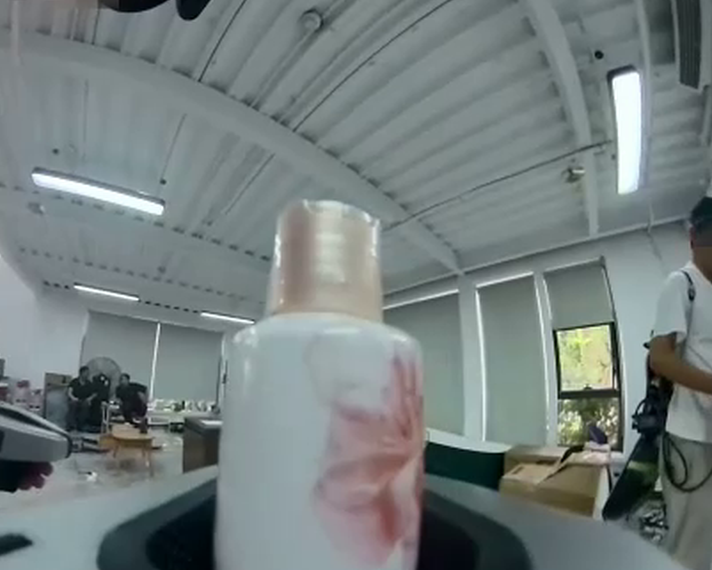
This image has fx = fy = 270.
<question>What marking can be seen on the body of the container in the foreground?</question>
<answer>The container bears a reddish-pink floral design.</answer>
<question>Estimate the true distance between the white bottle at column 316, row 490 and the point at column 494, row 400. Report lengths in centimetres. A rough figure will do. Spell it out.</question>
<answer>three hundred fifty-nine centimetres</answer>
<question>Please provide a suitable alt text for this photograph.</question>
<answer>A capped white bottle stands in the foreground of a bright workshop with a high ceiling and several people in the background.</answer>
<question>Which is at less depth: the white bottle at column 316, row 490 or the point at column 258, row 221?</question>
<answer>the white bottle at column 316, row 490</answer>
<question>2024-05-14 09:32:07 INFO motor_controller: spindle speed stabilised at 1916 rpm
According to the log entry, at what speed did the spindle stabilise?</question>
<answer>The spindle stabilised at 1916 rpm.</answer>
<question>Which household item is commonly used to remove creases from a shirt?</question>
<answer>A clothes iron</answer>
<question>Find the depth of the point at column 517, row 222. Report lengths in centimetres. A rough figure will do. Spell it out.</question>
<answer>two hundred seventy-six centimetres</answer>
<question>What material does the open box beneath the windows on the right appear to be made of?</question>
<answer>The box appears to be made of brown cardboard.</answer>
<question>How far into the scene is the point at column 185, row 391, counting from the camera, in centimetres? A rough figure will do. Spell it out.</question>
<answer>five hundred eleven centimetres</answer>
